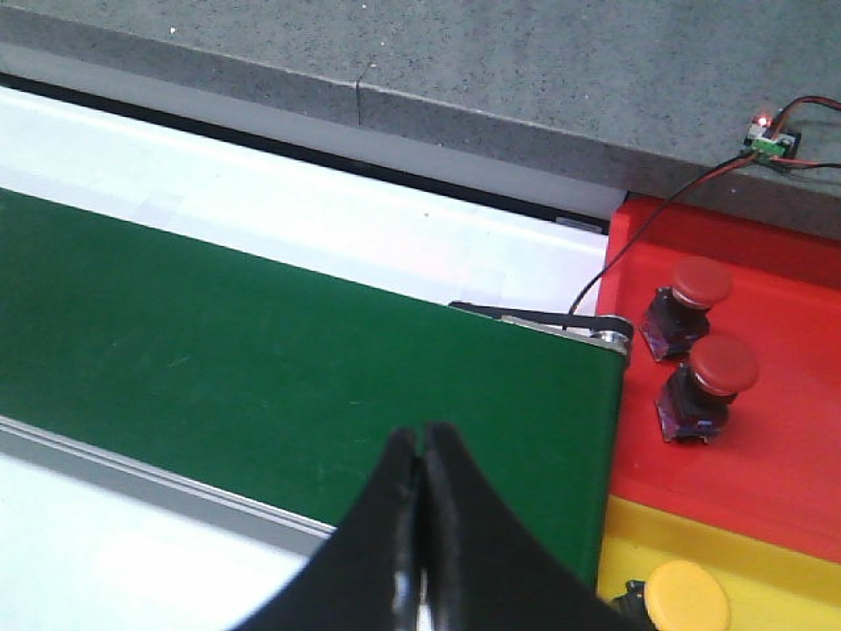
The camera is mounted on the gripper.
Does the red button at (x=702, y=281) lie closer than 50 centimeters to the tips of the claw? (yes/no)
yes
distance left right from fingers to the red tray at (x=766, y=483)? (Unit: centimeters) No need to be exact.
21 centimeters to the right
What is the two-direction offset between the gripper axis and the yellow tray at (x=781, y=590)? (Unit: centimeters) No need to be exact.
20 centimeters to the right, then 21 centimeters down
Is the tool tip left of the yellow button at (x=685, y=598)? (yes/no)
yes
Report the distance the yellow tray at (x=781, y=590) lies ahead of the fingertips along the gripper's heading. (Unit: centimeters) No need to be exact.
around 19 centimeters
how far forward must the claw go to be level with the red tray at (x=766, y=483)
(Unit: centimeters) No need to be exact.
around 24 centimeters
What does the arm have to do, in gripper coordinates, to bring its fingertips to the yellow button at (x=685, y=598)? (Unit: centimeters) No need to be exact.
12 centimeters to the right, then 16 centimeters down, then 13 centimeters forward
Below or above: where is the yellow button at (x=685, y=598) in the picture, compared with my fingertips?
below
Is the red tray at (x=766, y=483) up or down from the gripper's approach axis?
down
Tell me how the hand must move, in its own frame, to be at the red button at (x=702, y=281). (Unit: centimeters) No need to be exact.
17 centimeters to the right, then 6 centimeters down, then 29 centimeters forward
